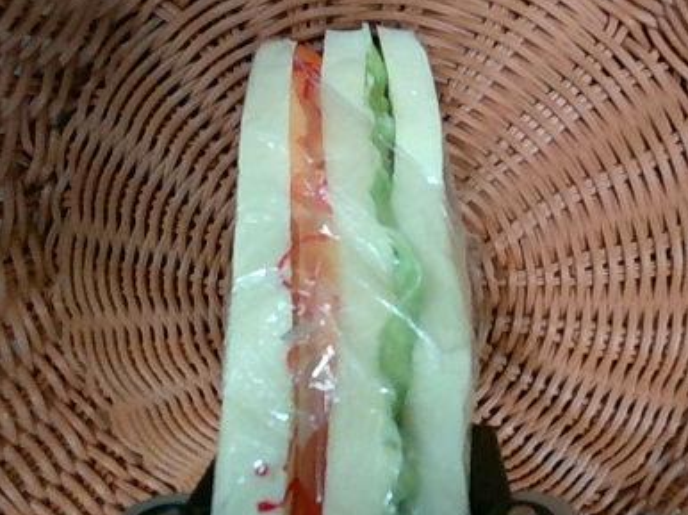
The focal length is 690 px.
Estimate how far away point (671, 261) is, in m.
0.211
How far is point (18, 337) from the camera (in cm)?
22.4
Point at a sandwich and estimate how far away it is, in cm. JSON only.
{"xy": [341, 499], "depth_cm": 12.4}
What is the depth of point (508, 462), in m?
0.226
